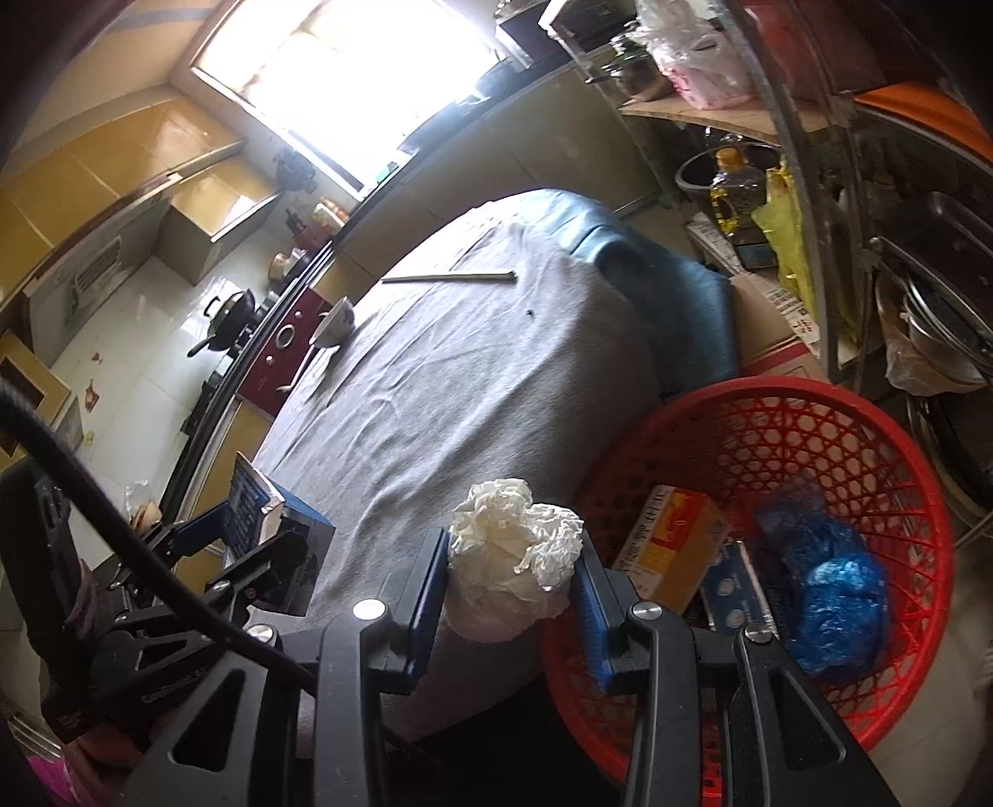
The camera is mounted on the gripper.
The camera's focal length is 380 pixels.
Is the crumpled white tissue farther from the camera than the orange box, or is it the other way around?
the orange box
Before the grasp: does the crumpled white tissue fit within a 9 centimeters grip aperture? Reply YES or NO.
YES
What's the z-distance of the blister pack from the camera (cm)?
Its depth is about 19.9 centimeters.
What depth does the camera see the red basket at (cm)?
About 18.8 centimeters.
